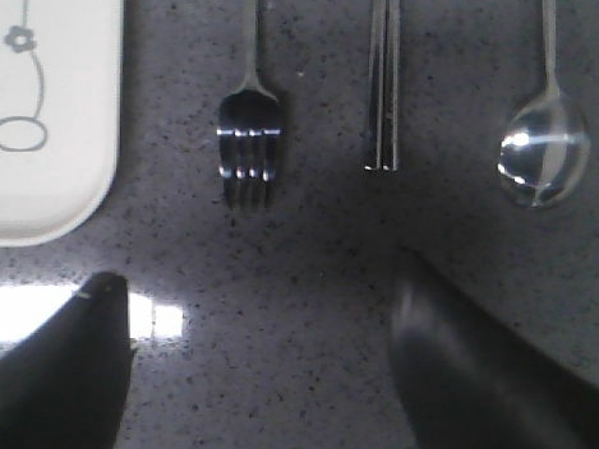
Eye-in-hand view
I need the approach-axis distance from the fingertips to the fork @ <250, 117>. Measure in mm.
138 mm.

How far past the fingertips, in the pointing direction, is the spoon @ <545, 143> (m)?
0.142 m.

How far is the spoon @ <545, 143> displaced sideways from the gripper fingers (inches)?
Right 4.5 in.

